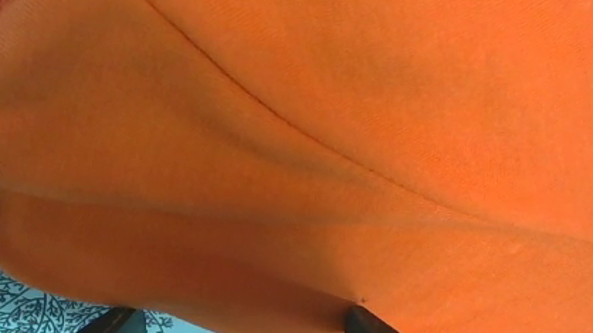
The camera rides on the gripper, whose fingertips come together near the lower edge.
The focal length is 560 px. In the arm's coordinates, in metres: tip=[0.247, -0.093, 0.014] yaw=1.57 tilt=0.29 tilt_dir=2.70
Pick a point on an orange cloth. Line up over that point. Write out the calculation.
Orange cloth: at (247, 121)
Where the gripper would land: (239, 317)
Error right in the image ≈ 0.000 m
Error up in the image ≈ 0.060 m
Image right, in the arm's axes = (cos(yaw), sin(yaw)) = (cos(1.57), sin(1.57)) = (0.001, 1.000)
Image up, in the arm's axes = (-sin(yaw), cos(yaw)) = (-1.000, 0.001)
Move = error right × image right + error up × image up = 0.000 × (0.001, 1.000) + 0.060 × (-1.000, 0.001) = (-0.060, 0.000) m
Target = tip + move = (0.247, -0.093) + (-0.060, 0.000) = (0.187, -0.093) m
Distance to move = √((-0.060)² + 0.000²) = 0.060 m
Lined up before moving (within 0.02 m)? 0.060 ≥ 0.02, so no
